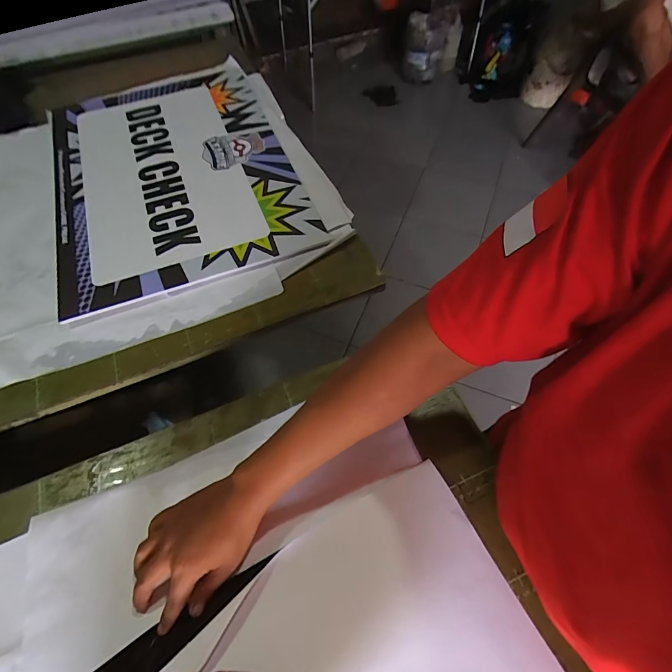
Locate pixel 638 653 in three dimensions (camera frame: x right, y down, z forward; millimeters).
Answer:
(201, 211, 245)

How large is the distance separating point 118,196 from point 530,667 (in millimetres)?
848

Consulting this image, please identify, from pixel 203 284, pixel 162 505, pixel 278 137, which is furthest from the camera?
pixel 278 137

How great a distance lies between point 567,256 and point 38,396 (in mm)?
609

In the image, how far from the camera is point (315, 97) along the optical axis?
213.1 centimetres

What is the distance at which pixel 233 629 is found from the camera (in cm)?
35.9

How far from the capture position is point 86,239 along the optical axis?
591mm

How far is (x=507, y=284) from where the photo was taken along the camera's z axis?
251 millimetres

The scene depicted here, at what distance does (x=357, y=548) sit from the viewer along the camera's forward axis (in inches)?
15.22

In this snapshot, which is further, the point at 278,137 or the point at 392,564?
the point at 278,137

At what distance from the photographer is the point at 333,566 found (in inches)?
14.91

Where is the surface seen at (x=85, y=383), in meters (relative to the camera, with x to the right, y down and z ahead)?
(-0.340, 0.065, 0.499)

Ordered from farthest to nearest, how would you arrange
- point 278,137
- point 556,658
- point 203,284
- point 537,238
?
point 278,137 > point 203,284 > point 556,658 > point 537,238

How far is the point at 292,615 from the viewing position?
36.2cm

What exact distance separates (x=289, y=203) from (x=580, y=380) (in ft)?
1.741

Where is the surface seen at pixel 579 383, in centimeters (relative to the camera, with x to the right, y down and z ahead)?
(16.6, 3.3, 25.0)

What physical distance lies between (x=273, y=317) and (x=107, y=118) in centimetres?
61.1

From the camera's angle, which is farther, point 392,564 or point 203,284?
point 203,284

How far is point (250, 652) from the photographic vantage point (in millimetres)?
351

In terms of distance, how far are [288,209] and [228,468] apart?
1.394 feet

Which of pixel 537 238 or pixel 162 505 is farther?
pixel 162 505

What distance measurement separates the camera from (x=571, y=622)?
286 millimetres

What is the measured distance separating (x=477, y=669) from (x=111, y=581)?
1.221ft
